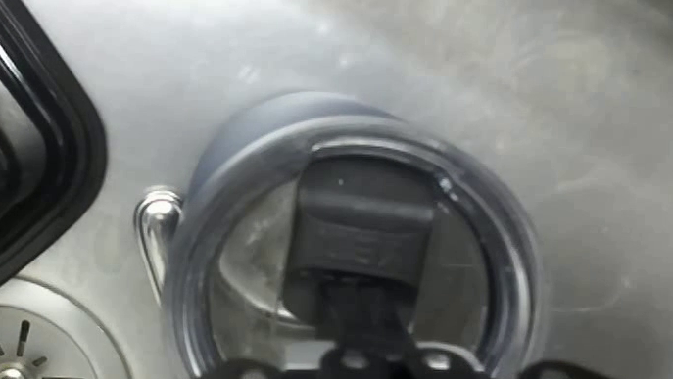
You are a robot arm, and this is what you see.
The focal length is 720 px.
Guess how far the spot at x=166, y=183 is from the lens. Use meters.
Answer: 0.255 m
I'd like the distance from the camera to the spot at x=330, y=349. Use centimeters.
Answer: 13.6 cm
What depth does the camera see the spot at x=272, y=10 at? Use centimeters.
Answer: 25.0 cm
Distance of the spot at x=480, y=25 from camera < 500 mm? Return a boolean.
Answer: true
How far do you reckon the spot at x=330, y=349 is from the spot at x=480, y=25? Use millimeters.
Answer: 160 mm
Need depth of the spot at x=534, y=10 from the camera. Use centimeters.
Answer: 26.4 cm
